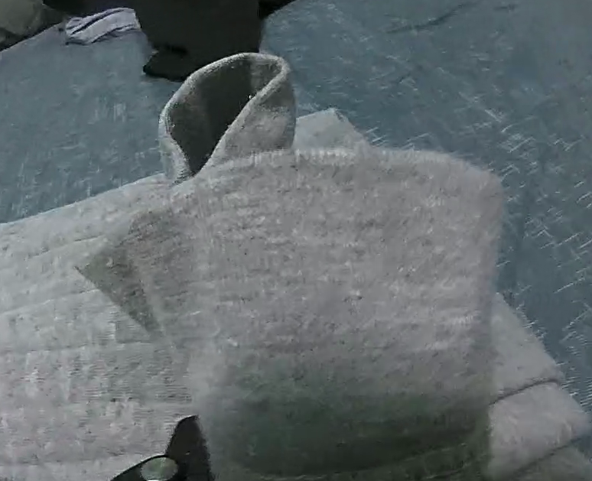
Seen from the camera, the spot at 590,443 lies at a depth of 0.149m.
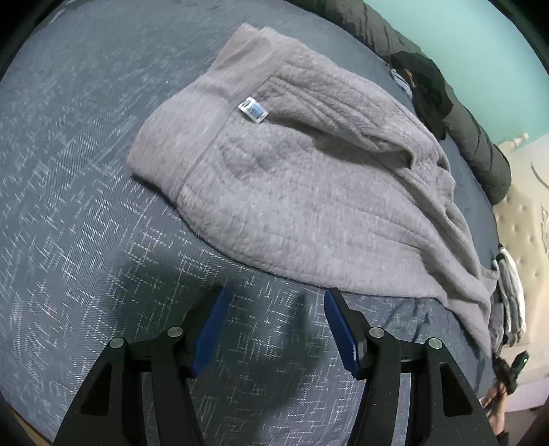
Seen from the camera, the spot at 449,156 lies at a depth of 0.527m.
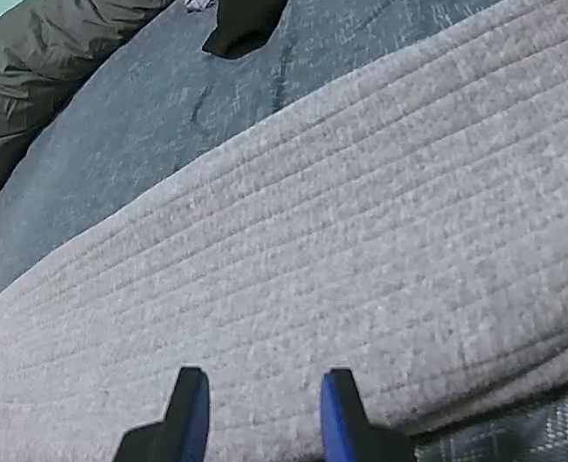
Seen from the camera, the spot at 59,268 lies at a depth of 0.354m.
